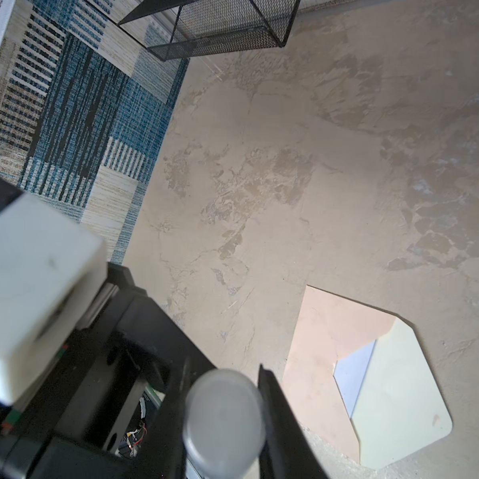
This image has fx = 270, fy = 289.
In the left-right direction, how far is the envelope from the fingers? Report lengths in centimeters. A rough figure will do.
right by 16 centimetres
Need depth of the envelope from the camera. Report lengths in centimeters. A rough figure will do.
about 31 centimetres
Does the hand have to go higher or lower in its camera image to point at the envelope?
down
